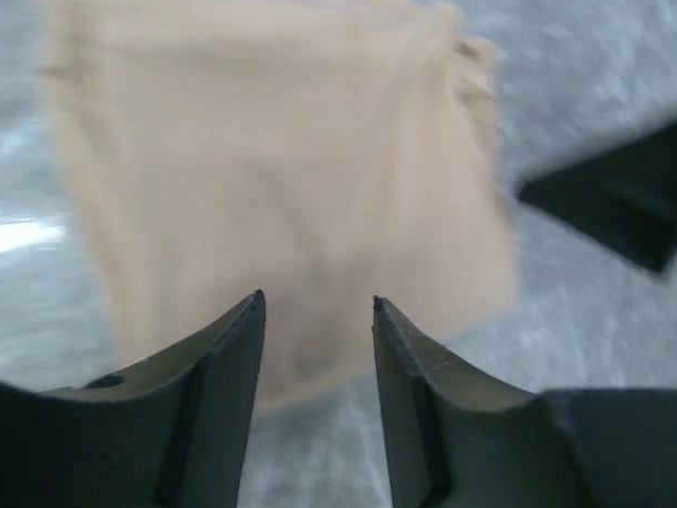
Could you estimate how far the surface at [130, 136] is from the camera?
207mm.
Could you estimate how far the surface at [615, 348] is from the camera?
379mm.
Could you estimate how far the surface at [512, 361] is from the camera?
320mm.
Could you estimate how far the surface at [268, 122] is from the camera?
234mm.
Could you estimate how far the surface at [195, 325] is from the camera?
216mm.
Could you estimate how far the surface at [348, 371] is from the camera?
251mm.
What's the camera depth reading for the surface at [140, 369]?
82mm.
